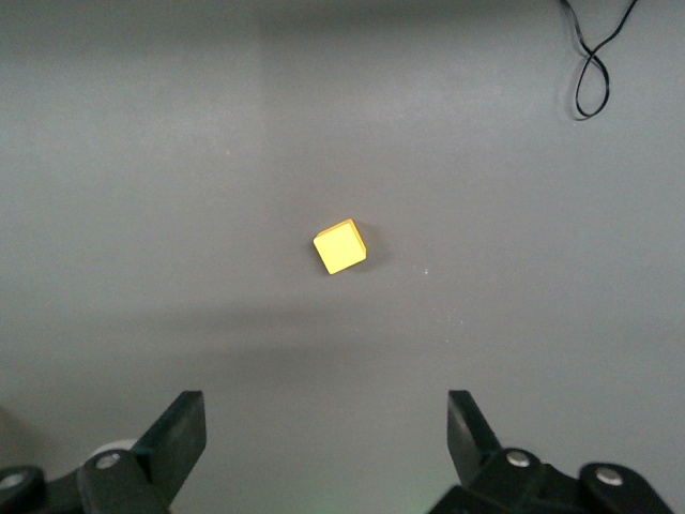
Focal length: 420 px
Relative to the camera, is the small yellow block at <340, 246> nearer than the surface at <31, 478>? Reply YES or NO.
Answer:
NO
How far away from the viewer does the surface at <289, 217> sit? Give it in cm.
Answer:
56.0cm
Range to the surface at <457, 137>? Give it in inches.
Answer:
20.7in
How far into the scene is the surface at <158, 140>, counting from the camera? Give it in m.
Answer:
0.549m
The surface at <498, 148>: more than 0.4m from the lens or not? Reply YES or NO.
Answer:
YES
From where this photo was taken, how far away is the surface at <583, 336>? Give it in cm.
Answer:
57.0cm
